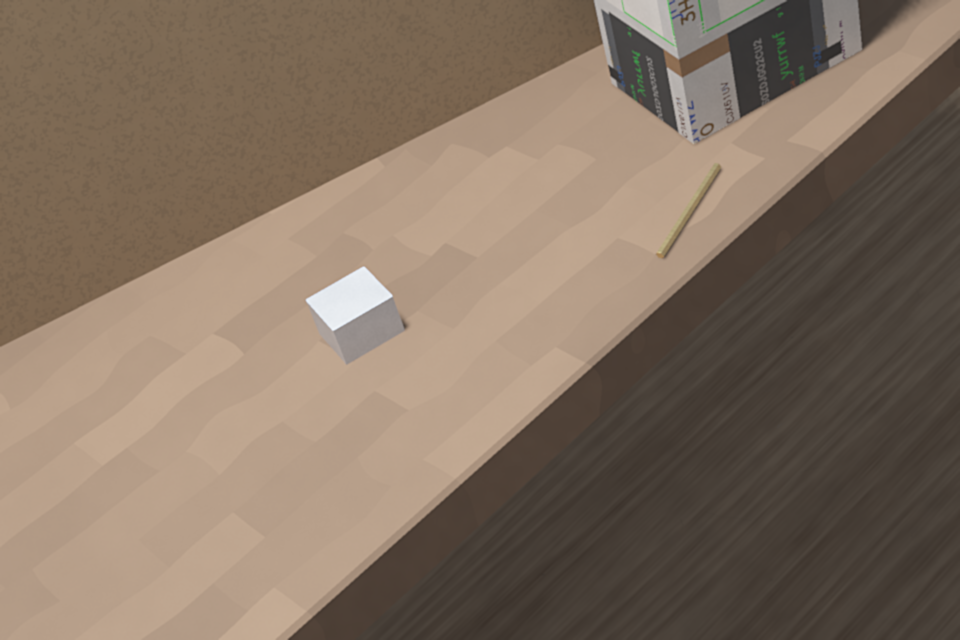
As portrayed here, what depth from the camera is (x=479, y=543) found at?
4.672 feet

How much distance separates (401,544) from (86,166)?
22.8cm

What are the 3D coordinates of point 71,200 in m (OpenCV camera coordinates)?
(-0.176, -0.052, 0.715)

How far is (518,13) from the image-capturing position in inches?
30.33

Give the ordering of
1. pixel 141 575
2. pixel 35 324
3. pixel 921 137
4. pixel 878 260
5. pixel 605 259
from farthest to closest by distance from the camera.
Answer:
1. pixel 921 137
2. pixel 878 260
3. pixel 35 324
4. pixel 605 259
5. pixel 141 575

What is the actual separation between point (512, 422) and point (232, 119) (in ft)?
0.662

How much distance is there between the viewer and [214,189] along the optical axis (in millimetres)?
745

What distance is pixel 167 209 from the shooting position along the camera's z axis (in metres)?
0.739

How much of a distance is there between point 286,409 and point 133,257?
0.421 ft

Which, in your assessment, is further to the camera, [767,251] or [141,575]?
[767,251]

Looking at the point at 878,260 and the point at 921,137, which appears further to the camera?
the point at 921,137

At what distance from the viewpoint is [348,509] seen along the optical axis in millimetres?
618

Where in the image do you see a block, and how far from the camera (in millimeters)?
(355, 315), 667 millimeters

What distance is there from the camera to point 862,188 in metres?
1.645

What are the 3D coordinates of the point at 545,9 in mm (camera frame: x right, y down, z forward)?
(31, -145, 776)

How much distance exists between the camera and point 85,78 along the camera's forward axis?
27.06 inches

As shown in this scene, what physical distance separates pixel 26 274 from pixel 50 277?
1.1 cm

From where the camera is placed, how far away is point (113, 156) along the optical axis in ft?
2.338
